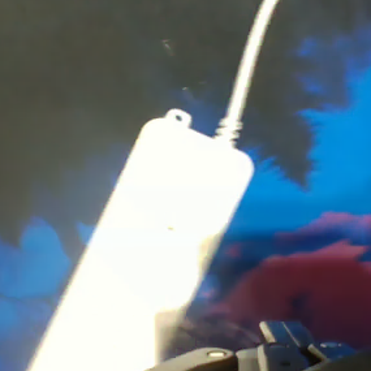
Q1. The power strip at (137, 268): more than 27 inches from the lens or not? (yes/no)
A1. No

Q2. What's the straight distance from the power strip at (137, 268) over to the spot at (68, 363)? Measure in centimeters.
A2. About 8.2 centimeters

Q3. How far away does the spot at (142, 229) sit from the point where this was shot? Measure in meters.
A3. About 0.391 meters

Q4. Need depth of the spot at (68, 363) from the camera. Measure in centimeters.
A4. About 40.1 centimeters

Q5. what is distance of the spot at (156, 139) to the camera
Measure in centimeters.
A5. About 38.5 centimeters

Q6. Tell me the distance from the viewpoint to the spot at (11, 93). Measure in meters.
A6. About 0.385 meters

